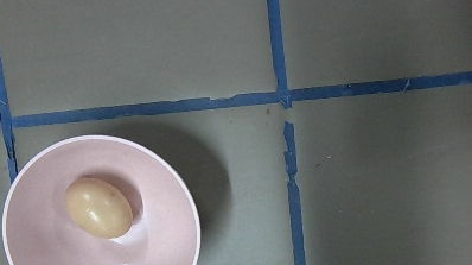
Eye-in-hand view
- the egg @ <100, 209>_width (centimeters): 6
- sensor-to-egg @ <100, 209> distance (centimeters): 44
